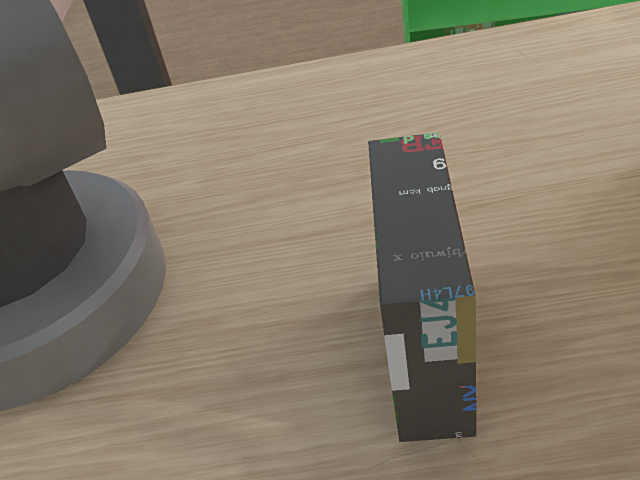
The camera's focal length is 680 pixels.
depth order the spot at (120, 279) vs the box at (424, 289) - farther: The spot at (120, 279).
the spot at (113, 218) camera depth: 32.3 cm.
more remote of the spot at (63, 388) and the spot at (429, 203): The spot at (63, 388).
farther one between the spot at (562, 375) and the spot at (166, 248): The spot at (166, 248).
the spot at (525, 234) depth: 32.3 cm.
